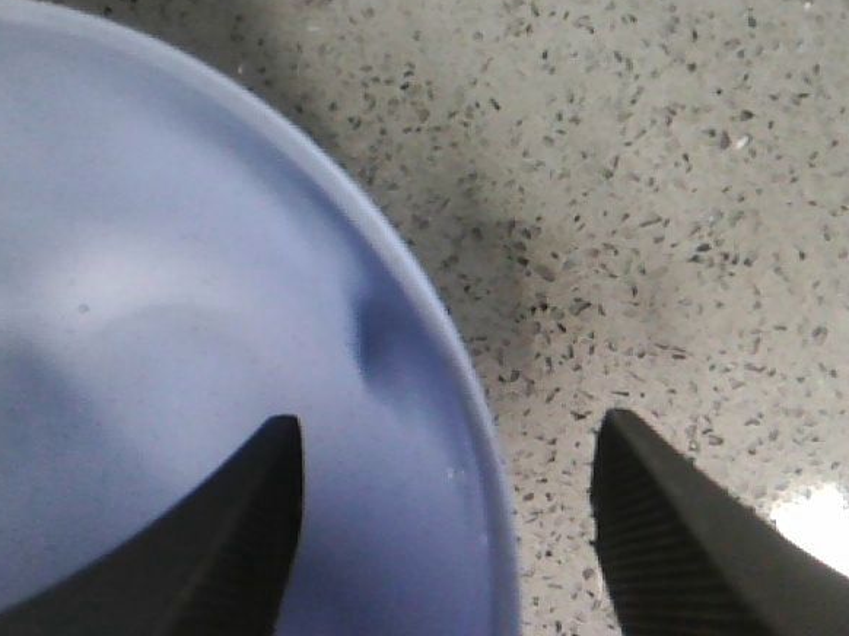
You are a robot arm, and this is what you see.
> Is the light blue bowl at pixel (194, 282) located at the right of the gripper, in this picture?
nope
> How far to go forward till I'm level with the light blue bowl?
44 millimetres
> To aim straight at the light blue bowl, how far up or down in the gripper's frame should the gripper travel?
up: 15 millimetres
